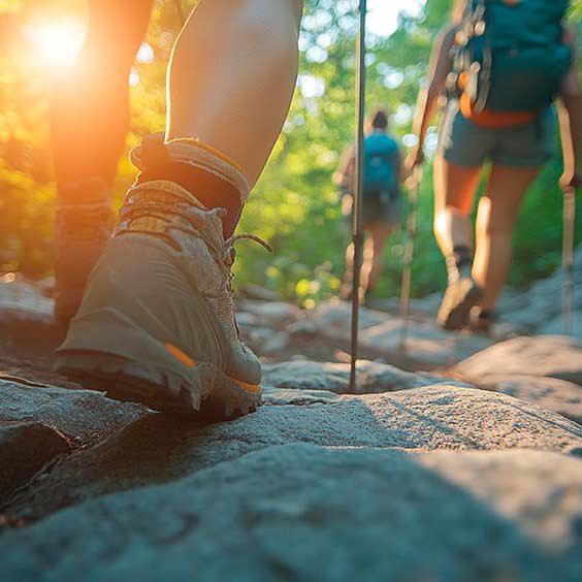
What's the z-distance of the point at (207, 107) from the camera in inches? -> In camera coordinates, the point at (207, 107) has a depth of 23.3 inches.
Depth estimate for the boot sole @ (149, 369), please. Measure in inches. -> The boot sole @ (149, 369) has a depth from the camera of 19.4 inches.
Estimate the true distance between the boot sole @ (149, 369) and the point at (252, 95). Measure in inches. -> The straight-line distance between the boot sole @ (149, 369) and the point at (252, 95) is 8.7 inches.
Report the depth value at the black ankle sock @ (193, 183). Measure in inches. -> The black ankle sock @ (193, 183) sits 22.5 inches from the camera.
